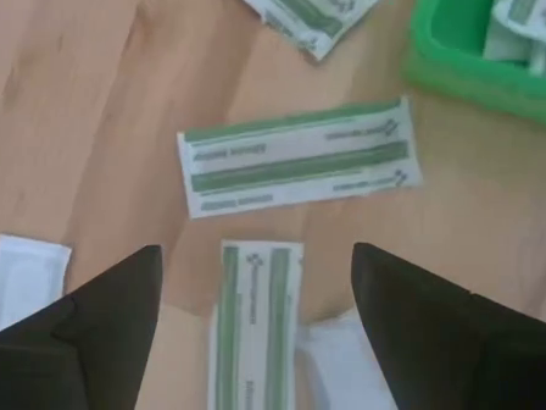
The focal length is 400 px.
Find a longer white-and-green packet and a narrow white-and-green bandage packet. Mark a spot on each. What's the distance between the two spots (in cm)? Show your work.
Longer white-and-green packet: at (311, 3), depth ≈ 15.3 cm
Narrow white-and-green bandage packet: at (329, 154), depth ≈ 15.2 cm
Gap across the image ≈ 5.9 cm
Depth gap = 15.3 - 15.2 = 0.1 cm
Straight-line distance = √(gap across the image² + depth gap²) = √(5.9² + 0.1²) = 5.9 cm
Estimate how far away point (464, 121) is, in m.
0.148
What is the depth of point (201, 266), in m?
0.161
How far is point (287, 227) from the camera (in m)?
0.156
